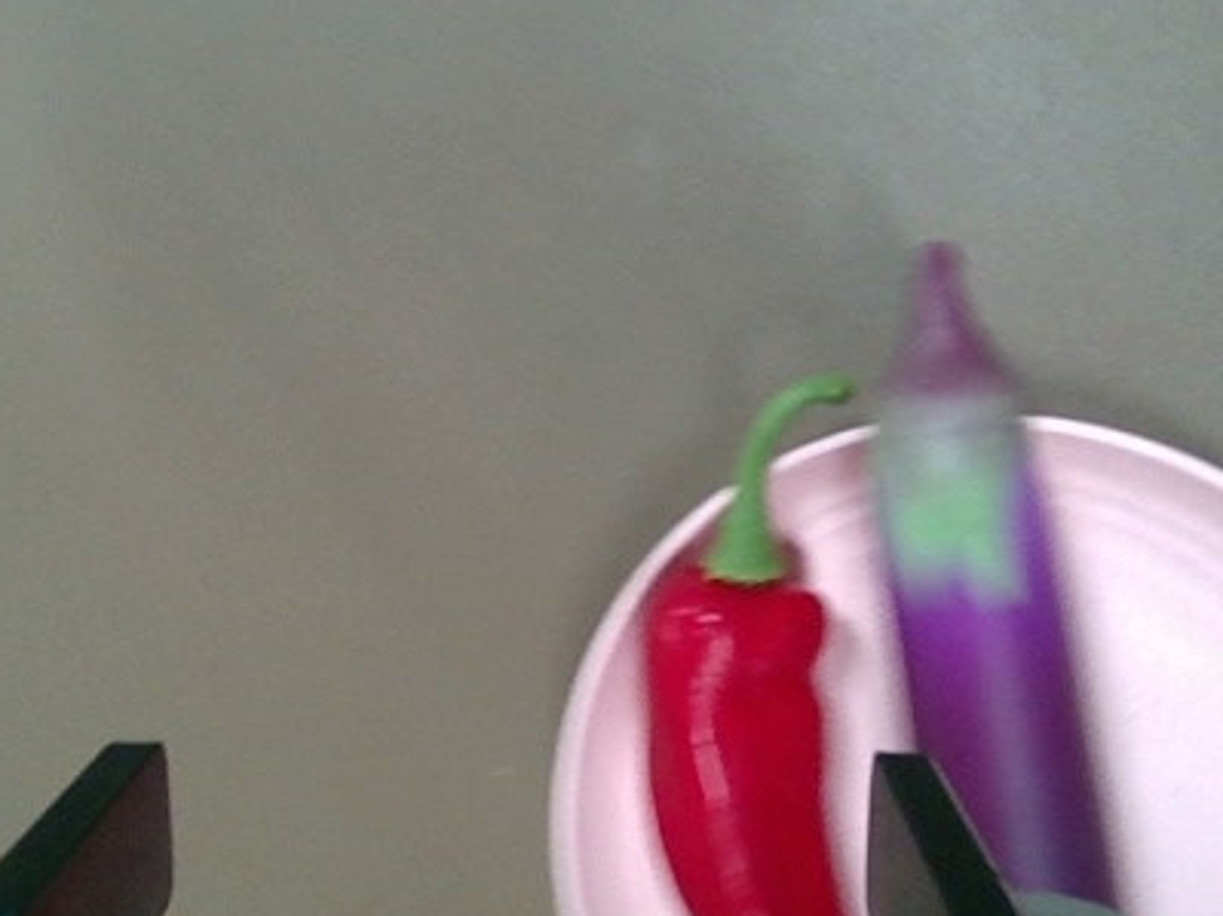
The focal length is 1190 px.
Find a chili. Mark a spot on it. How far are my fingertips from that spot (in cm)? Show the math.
Where the fingertips would meet: at (520, 820), depth ~ 16.4 cm
Chili: at (746, 807), depth ~ 26.0 cm
Ahead = object depth - fingertip depth = 26.0 - 16.4 = 9.6 cm
Right of the fingertips ~ 4.4 cm
Down from the fingertips ~ 3.3 cm
Distance = sqrt(ahead**2 + right**2 + down**2) = sqrt(9.6**2 + 4.4**2 + 3.3**2) = 11.1 cm
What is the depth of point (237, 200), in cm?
37.7
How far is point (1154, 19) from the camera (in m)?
0.27
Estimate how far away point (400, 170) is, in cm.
35.2
